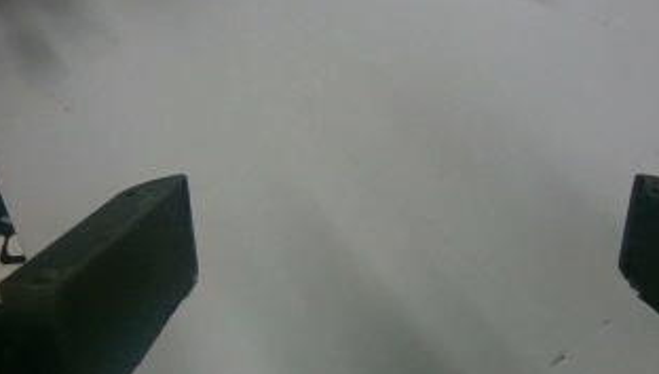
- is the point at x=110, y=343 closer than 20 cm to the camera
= yep
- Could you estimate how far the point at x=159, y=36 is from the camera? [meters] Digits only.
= 0.229
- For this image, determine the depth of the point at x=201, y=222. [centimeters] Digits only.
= 17.6
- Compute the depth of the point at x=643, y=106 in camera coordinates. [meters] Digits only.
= 0.160
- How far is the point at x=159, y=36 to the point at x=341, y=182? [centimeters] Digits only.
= 12.7
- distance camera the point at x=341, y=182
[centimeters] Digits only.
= 17.2
